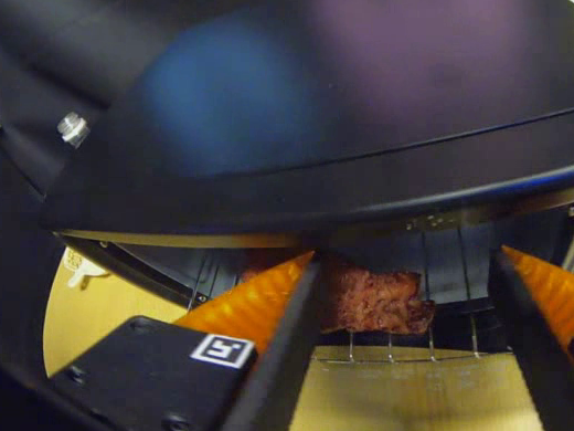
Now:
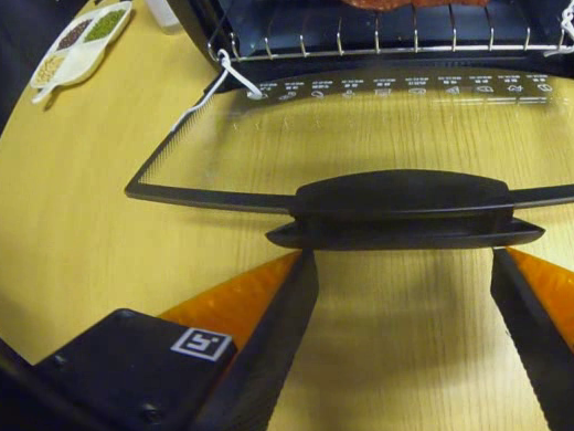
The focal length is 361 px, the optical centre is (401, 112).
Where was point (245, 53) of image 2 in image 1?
hidden
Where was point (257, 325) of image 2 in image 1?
on the gripper
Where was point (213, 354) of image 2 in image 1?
on the gripper
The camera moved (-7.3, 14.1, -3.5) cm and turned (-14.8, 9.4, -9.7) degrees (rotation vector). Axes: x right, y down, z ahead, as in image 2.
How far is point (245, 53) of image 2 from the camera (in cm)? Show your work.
In image 1: hidden, so can't triangulate
Depth by eye ≈ 24.4 cm
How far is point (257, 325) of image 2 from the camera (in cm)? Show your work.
In image 1: it moves with the camera, so can't triangulate
Depth by eye ≈ 8.4 cm
